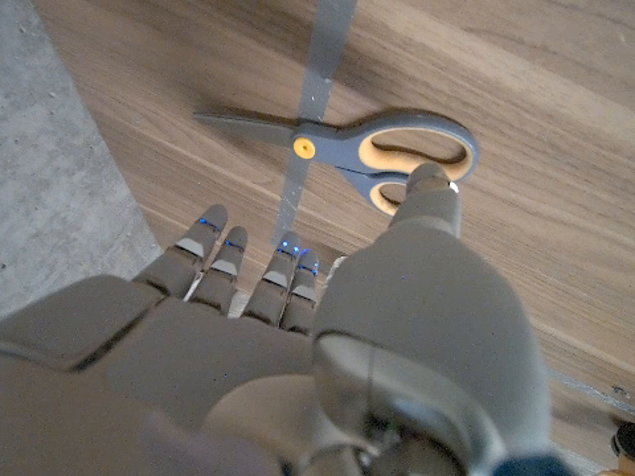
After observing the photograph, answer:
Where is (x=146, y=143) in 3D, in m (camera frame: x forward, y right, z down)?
(0.291, -0.176, -0.089)

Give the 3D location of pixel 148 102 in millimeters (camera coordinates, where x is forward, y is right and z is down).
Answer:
(244, -144, -106)

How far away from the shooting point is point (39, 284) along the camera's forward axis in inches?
11.91

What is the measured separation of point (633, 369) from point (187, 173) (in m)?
0.485

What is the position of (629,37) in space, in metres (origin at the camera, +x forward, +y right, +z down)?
(0.128, 0.121, -0.072)

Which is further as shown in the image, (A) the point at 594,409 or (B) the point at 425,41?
(A) the point at 594,409

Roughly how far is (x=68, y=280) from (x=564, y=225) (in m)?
0.494

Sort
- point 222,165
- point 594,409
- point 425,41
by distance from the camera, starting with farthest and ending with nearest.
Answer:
point 594,409 > point 222,165 > point 425,41

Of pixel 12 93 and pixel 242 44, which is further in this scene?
pixel 12 93

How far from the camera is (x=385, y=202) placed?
23.4 cm

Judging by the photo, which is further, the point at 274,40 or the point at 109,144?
the point at 109,144

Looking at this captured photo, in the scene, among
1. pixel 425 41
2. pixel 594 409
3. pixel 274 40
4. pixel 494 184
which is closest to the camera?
pixel 425 41

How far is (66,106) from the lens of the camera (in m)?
0.259

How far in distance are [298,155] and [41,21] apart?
216 mm

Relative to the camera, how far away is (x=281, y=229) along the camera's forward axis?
331 mm

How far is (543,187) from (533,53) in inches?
3.09

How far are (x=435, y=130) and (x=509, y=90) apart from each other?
36mm

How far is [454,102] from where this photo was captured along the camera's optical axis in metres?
0.167

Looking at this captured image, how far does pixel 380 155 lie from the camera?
200mm

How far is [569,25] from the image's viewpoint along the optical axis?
13.0cm

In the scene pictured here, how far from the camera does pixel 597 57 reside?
13.5cm

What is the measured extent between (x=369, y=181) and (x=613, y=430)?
1.763 feet

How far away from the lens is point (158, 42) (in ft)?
0.643
